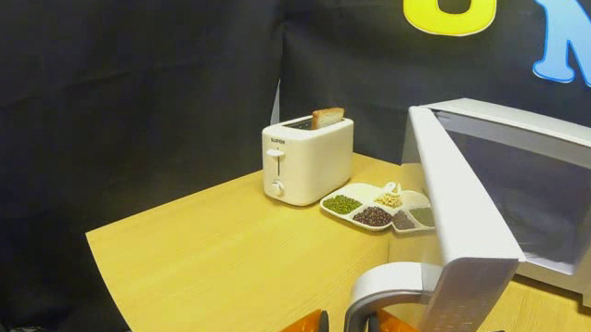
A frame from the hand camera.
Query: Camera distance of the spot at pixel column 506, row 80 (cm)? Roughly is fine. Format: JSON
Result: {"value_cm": 60}
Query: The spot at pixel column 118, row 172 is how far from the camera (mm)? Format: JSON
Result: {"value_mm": 828}
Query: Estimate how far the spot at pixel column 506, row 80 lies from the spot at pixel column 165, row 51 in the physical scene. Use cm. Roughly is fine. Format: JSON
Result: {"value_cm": 95}
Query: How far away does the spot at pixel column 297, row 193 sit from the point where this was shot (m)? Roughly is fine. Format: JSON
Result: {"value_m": 0.60}
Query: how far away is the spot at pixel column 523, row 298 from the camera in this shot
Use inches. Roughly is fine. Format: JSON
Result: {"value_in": 12}
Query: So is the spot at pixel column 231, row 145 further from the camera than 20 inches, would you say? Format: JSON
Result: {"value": true}
